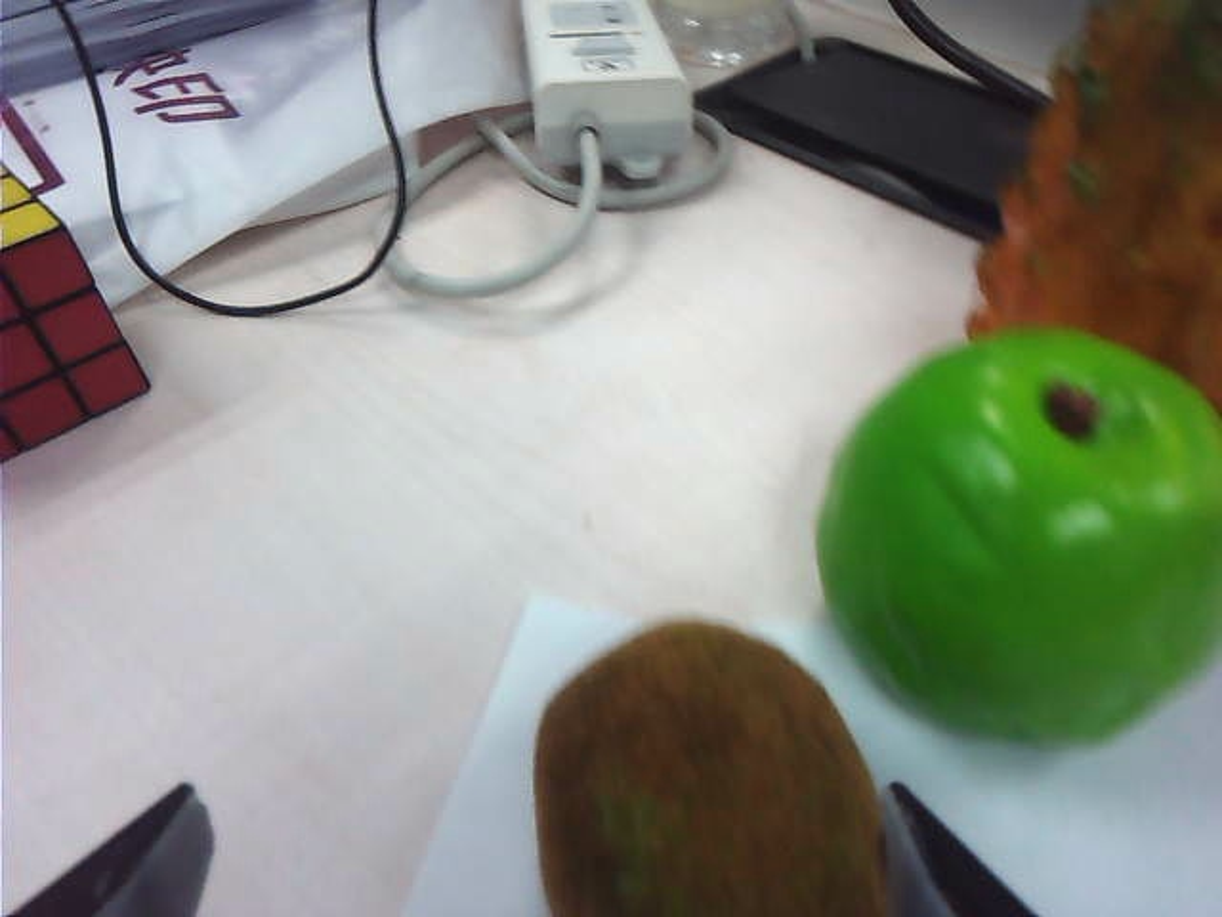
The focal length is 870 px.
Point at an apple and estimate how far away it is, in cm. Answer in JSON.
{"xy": [1022, 537], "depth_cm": 14.5}
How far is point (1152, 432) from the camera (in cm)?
14.8
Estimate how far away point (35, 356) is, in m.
0.235
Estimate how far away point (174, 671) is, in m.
0.197
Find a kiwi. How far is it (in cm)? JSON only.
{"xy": [707, 784], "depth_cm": 12.6}
